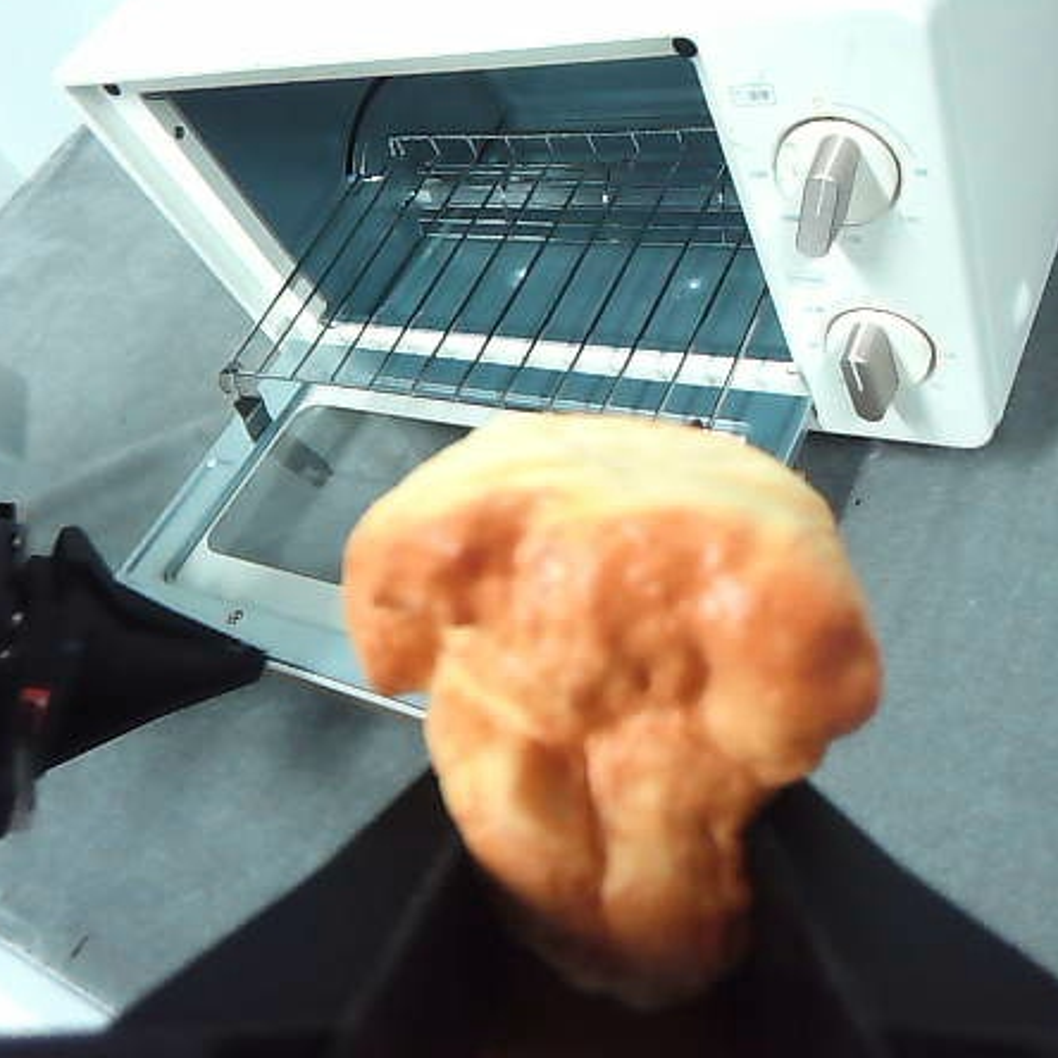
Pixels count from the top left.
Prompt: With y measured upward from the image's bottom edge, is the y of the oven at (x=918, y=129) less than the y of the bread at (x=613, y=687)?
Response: no

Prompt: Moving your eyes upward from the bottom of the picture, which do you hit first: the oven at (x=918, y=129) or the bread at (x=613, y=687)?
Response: the bread

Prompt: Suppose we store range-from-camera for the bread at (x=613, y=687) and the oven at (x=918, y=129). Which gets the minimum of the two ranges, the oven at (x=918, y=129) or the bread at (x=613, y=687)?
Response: the bread

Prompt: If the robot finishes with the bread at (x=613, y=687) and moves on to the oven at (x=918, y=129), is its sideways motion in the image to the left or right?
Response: right

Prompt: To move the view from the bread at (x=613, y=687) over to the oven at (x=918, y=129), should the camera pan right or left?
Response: right

